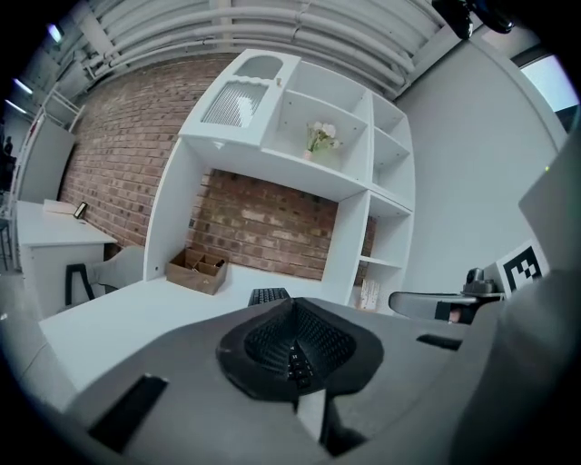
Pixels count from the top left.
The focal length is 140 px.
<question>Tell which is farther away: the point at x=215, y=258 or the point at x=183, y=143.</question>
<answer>The point at x=215, y=258.</answer>
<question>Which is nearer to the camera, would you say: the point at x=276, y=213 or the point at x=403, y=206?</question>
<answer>The point at x=403, y=206.</answer>
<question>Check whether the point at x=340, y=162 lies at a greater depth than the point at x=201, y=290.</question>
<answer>Yes.</answer>
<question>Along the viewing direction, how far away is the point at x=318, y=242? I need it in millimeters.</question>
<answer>767 mm.</answer>
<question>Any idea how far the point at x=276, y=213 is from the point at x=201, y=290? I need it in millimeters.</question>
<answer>498 mm.</answer>
